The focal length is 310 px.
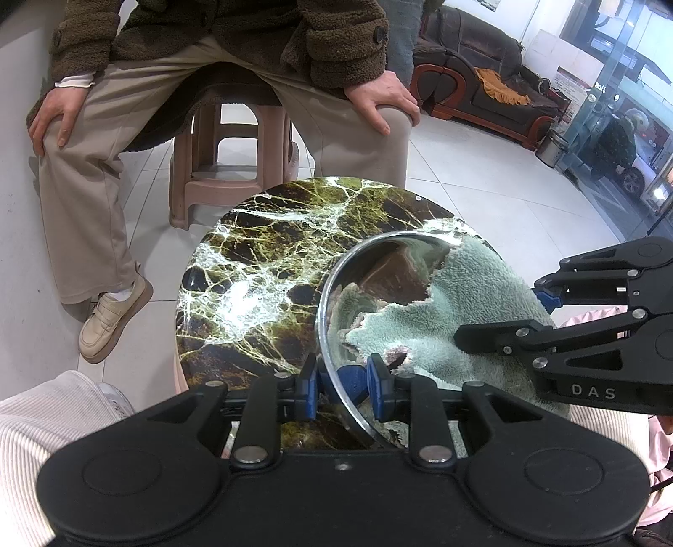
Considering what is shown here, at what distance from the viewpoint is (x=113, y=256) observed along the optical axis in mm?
517

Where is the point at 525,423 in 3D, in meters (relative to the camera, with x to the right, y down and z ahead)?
(0.044, 0.032, 0.062)

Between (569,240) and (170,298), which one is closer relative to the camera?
(170,298)

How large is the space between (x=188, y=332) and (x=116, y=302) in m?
0.58

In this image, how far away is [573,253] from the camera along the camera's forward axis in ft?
4.34

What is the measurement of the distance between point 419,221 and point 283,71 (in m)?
0.42

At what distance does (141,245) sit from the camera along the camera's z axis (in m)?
0.77

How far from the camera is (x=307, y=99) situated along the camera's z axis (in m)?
0.48

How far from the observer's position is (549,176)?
1.89 m

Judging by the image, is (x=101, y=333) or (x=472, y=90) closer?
(x=101, y=333)

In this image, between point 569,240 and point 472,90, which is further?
point 472,90

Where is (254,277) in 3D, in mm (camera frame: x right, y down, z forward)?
(-61, -8, 209)

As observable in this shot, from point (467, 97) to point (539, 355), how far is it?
2218mm

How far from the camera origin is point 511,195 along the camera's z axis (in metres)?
1.46

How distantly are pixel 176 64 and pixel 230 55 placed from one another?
0.11 meters

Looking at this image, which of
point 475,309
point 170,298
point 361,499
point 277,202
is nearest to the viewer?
point 361,499

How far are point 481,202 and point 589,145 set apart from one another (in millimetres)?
1896

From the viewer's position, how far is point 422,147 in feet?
4.91

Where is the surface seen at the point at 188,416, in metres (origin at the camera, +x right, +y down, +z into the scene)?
(-0.042, 0.035, 0.073)

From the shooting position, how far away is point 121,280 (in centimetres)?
56.7

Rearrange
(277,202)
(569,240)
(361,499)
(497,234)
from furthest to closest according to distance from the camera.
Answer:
1. (569,240)
2. (497,234)
3. (277,202)
4. (361,499)

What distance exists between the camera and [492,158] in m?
1.69

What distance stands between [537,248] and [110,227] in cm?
153.2
